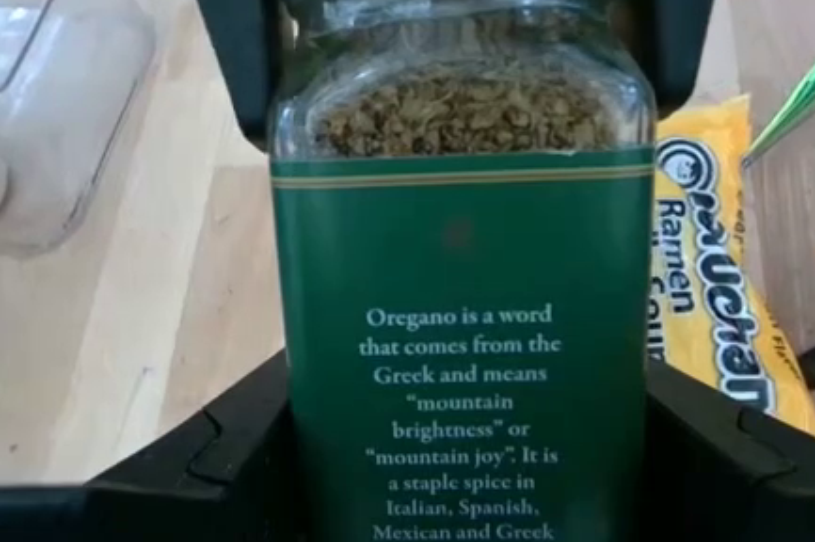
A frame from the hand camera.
Right or left: which way to slide the gripper toward the yellow packet? -> Right.
Measure the gap from the fingertips to the jar located at x=465, y=106. -> 5.8 centimeters.
How far in front of the tool tip does the yellow packet sit along the gripper's pointing direction, ignoring sideways offset? -> 6.2 centimeters.
